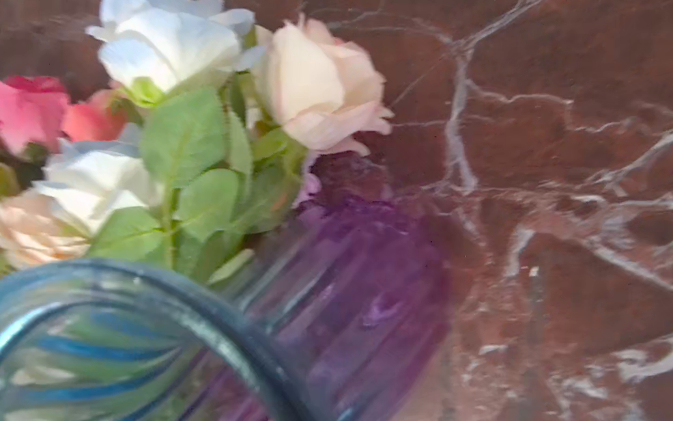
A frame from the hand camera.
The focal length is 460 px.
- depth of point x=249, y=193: 237 millimetres.
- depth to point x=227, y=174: 235 millimetres.
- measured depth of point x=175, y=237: 252 millimetres.
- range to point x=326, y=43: 207 millimetres.
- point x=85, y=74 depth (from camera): 344 millimetres.
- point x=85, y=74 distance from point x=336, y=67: 236 millimetres.
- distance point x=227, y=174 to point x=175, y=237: 48 millimetres.
